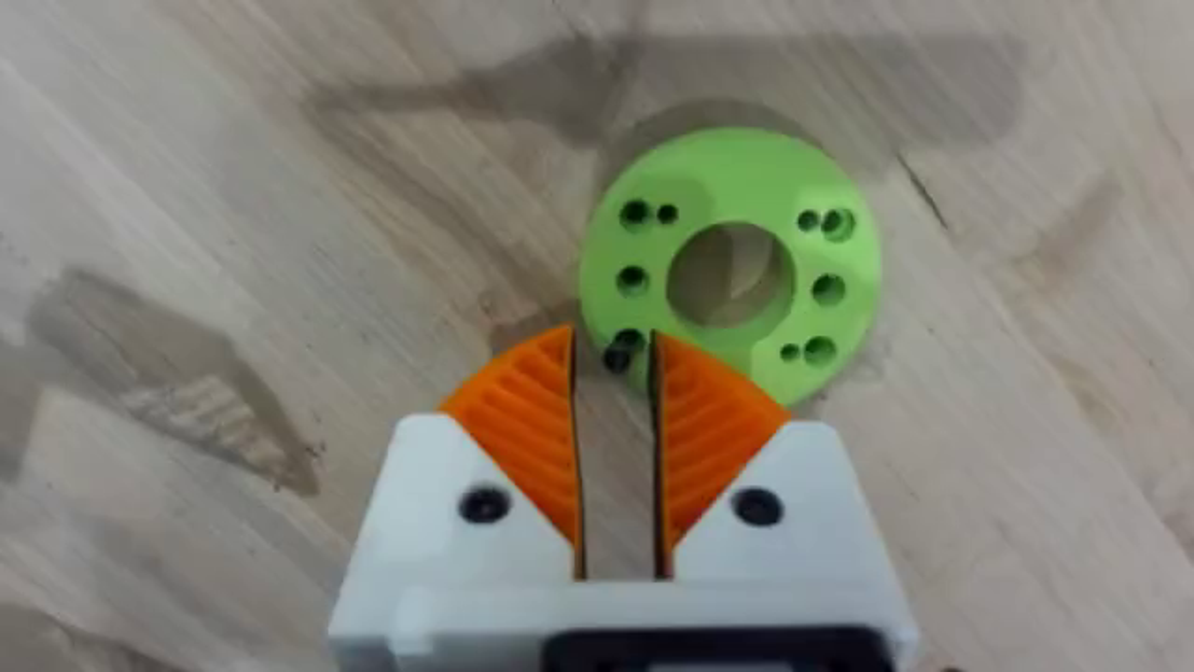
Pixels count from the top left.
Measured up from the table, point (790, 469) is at 0.107 m.
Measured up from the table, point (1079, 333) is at 0.000 m.
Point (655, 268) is 0.019 m above the table.
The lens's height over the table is 0.213 m.
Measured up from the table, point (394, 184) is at 0.000 m.
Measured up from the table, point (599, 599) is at 0.140 m.
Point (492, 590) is 0.135 m above the table.
